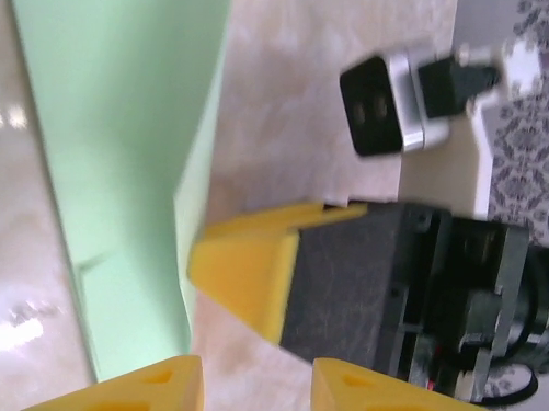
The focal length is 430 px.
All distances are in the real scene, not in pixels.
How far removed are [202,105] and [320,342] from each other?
0.100 m

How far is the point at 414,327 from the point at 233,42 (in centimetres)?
13.0

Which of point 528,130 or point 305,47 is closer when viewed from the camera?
point 305,47

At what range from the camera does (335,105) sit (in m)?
0.263

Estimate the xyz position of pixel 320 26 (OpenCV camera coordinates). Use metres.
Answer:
(0.025, -0.096, 0.235)

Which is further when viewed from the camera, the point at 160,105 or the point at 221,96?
the point at 221,96

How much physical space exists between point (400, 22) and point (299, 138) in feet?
0.509

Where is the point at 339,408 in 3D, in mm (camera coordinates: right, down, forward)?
(10, 33, 68)

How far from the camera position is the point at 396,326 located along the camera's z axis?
5.44 inches

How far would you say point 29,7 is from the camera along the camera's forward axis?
0.369 feet

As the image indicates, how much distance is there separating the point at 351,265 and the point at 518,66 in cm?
9.6

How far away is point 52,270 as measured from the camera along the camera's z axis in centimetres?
12.9

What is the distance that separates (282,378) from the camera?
0.265 meters

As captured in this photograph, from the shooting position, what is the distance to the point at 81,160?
132 millimetres

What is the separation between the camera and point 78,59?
12.6 cm

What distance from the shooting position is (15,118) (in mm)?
114

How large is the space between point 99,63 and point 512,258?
140mm

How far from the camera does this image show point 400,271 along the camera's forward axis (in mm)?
141

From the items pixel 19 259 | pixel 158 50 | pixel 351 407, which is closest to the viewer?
pixel 351 407

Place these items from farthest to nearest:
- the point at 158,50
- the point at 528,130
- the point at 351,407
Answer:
1. the point at 528,130
2. the point at 158,50
3. the point at 351,407

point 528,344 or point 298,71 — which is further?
point 298,71

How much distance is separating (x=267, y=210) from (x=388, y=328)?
0.264 ft

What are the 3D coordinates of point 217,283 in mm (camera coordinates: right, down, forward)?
(-17, 24, 130)
